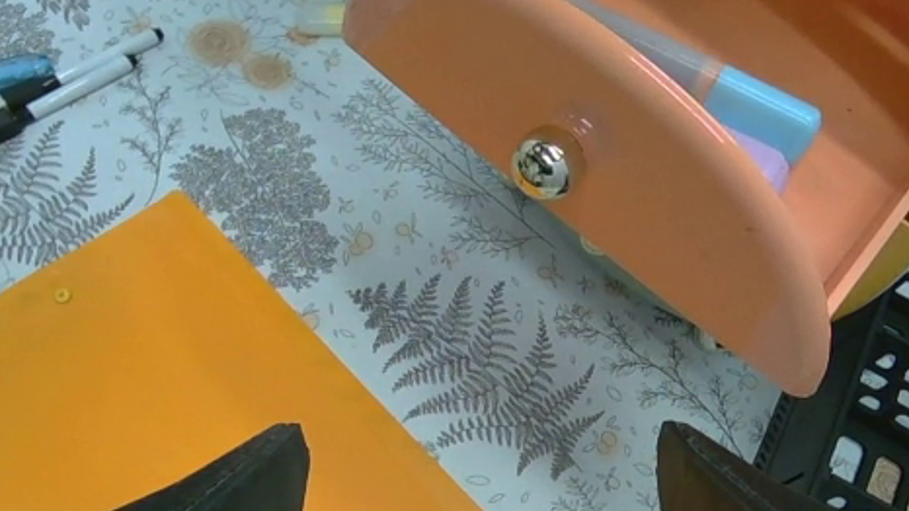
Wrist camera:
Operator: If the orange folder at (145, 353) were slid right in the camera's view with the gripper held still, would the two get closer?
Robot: yes
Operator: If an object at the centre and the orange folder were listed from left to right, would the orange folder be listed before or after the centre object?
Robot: before
